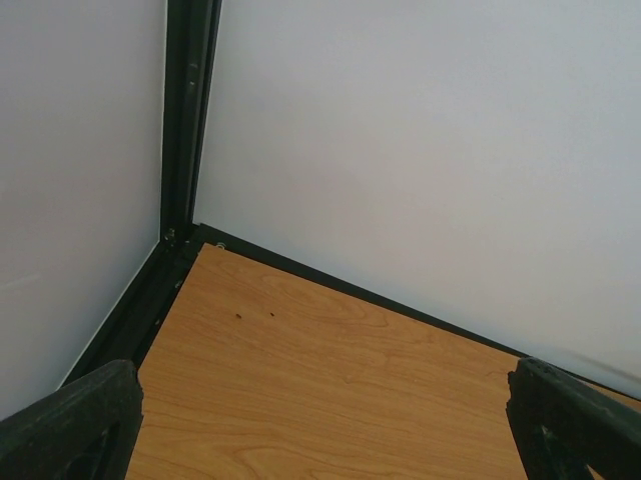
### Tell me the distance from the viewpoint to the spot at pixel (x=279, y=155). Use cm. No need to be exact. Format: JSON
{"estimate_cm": 39}

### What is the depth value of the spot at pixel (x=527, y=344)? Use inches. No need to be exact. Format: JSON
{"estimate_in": 20}

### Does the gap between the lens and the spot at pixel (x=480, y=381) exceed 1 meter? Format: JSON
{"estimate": false}

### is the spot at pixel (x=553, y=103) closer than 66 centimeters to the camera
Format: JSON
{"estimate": true}

